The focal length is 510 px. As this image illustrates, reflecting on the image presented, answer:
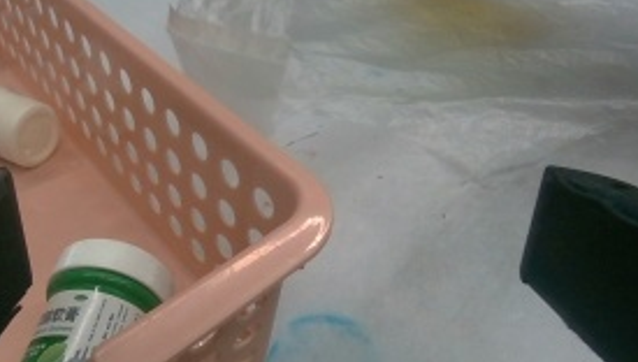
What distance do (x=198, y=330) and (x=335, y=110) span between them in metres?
0.217

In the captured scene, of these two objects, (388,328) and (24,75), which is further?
(24,75)

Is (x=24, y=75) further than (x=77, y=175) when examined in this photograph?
Yes

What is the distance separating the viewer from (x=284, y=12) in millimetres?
367

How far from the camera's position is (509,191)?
0.262 m

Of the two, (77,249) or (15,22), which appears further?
(15,22)

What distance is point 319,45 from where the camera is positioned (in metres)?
0.344

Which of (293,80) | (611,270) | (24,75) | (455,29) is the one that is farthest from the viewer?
(455,29)

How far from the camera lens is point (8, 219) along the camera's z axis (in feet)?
0.224

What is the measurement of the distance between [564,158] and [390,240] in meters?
0.120

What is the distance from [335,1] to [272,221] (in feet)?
0.953

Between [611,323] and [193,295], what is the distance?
68mm

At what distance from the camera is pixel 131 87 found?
174 mm

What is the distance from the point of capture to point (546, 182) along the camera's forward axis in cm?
7.9

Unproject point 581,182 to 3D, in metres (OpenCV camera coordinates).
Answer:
(0.036, 0.000, 0.076)

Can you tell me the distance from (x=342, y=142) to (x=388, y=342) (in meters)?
0.118

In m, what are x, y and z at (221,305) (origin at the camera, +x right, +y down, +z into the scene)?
(-0.019, 0.024, 0.096)

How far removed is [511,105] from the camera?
1.046 feet

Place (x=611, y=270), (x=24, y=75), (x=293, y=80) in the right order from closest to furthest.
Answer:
(x=611, y=270)
(x=24, y=75)
(x=293, y=80)

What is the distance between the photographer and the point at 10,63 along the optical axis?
274mm

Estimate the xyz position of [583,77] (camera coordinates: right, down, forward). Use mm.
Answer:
(168, -66, 354)

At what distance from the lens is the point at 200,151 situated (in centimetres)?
15.3
